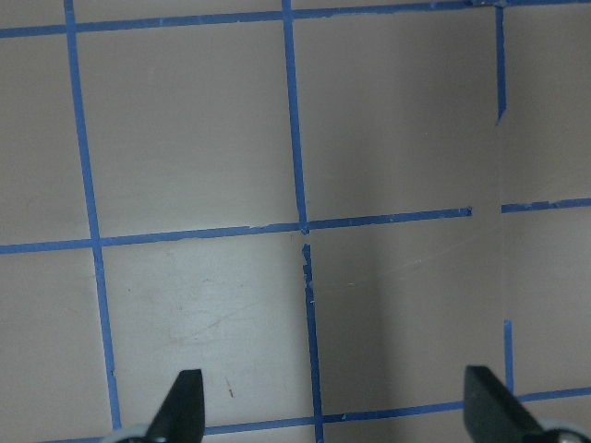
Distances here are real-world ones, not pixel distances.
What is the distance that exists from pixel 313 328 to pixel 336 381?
7.2 cm

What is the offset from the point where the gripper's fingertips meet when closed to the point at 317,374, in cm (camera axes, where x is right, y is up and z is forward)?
(1.1, -12.4, 35.4)

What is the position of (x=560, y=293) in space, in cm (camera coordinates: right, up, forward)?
(32.0, -8.6, 52.0)

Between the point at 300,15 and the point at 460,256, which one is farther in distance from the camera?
the point at 460,256

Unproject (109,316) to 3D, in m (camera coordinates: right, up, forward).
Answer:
(-0.219, -0.108, 0.496)

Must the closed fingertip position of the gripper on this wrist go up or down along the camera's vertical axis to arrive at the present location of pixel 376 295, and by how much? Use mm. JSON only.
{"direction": "down", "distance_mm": 29}

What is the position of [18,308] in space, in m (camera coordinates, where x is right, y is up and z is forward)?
(-0.322, -0.098, 0.490)

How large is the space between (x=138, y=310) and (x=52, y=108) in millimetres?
246

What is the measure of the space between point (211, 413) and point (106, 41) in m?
0.442

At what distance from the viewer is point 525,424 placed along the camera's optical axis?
0.110 metres

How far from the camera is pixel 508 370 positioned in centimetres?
52.6

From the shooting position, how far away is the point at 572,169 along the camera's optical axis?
0.507 metres

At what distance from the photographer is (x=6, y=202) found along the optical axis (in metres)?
0.479

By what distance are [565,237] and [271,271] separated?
35.5 centimetres

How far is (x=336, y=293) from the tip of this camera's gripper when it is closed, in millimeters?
350

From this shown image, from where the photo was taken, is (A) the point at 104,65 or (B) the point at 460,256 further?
(B) the point at 460,256

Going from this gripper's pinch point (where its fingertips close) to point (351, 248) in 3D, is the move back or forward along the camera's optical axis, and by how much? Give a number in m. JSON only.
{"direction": "forward", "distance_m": 0.343}

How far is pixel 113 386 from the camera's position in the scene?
0.504 m

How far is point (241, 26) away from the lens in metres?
0.475

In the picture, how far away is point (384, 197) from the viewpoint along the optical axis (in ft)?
1.637

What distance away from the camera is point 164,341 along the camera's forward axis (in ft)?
1.648

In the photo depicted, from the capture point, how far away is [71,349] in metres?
0.498

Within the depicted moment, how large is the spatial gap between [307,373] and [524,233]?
0.309 m

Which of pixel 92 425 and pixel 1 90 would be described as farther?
pixel 92 425

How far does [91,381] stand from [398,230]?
1.318 ft
